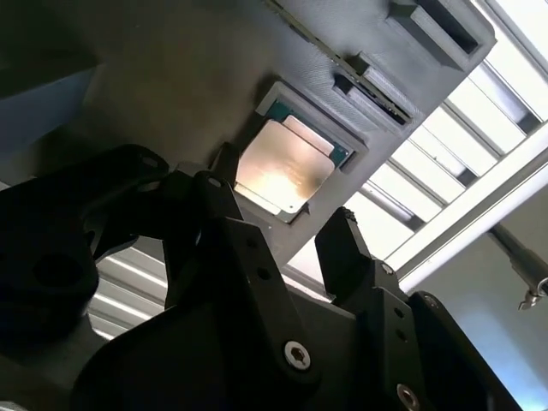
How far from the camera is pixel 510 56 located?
0.537ft

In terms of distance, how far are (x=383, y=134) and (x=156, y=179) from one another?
0.394ft

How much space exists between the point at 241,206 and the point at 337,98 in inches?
2.96

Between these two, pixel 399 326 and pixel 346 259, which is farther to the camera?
pixel 346 259

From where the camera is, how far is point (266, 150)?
0.540 feet

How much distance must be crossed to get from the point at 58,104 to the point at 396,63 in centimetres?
14.8

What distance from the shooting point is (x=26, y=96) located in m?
0.110

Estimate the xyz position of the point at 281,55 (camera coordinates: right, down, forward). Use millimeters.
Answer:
(4, -69, 155)

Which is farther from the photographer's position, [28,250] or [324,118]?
[324,118]

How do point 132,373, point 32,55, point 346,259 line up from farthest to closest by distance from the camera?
point 32,55 > point 346,259 > point 132,373

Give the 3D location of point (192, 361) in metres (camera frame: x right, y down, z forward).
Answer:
(-0.015, 0.029, 0.062)

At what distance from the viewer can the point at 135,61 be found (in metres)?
0.156

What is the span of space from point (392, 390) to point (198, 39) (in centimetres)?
15.1

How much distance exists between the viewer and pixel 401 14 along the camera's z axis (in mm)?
138

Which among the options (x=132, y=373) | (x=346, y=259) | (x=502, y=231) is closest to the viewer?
(x=132, y=373)

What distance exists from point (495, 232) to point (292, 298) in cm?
44.4

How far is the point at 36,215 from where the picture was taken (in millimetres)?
69

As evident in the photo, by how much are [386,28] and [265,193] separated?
0.094 m

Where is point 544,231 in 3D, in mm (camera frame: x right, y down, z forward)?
(373, 37, 462)

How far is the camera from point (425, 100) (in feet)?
0.544

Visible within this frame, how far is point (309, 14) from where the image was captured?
0.146m

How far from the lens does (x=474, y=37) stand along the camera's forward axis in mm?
131

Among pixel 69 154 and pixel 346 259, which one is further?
pixel 69 154
